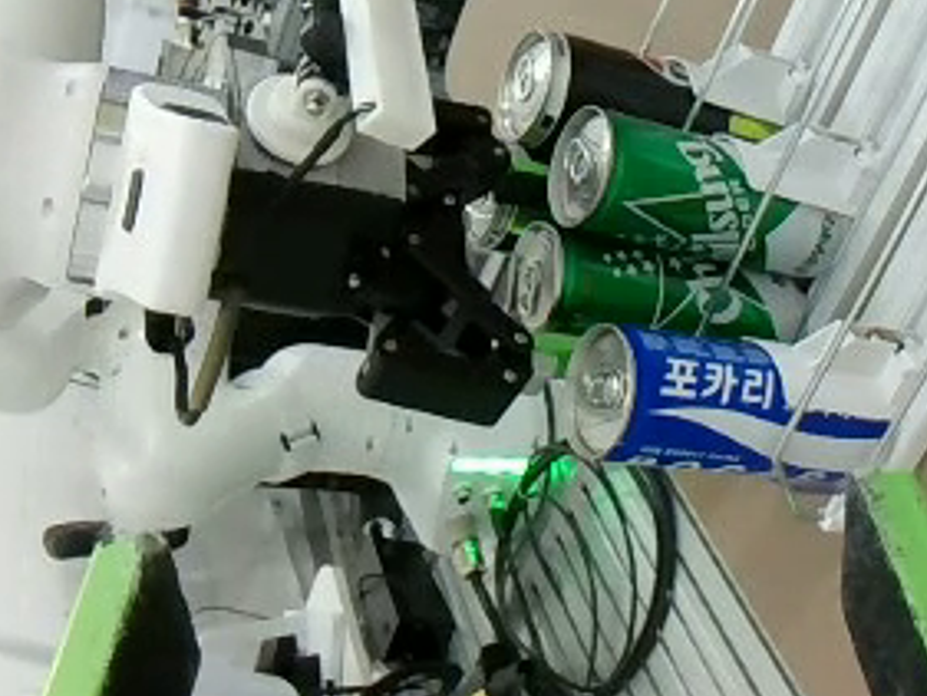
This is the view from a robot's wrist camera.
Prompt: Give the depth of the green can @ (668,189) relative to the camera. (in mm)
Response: 491 mm

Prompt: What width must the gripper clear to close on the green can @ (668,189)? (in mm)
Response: 50 mm

